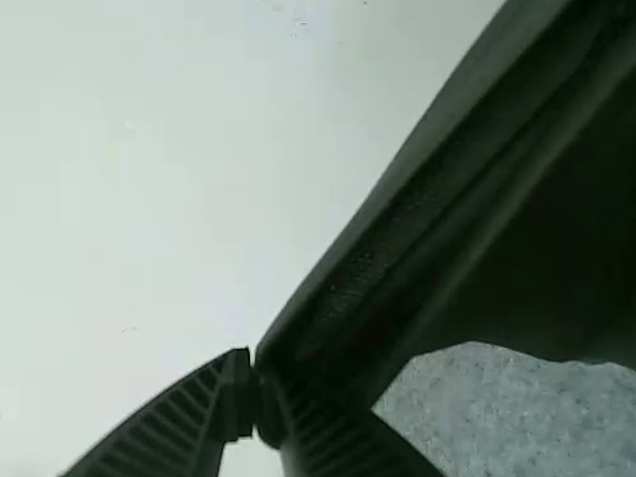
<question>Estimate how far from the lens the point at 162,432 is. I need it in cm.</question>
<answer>It's about 9.9 cm away.</answer>
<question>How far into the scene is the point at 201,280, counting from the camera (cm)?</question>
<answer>It's about 36.8 cm away.</answer>
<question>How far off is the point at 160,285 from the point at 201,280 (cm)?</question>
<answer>It comes to 2.6 cm.</answer>
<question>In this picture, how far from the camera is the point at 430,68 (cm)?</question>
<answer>Somewhere near 35.4 cm.</answer>
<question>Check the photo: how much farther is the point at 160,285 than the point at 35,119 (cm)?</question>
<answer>I'd say 7.6 cm.</answer>
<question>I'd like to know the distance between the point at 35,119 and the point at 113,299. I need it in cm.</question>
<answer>roughly 11.8 cm</answer>
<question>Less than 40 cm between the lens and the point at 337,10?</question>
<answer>yes</answer>
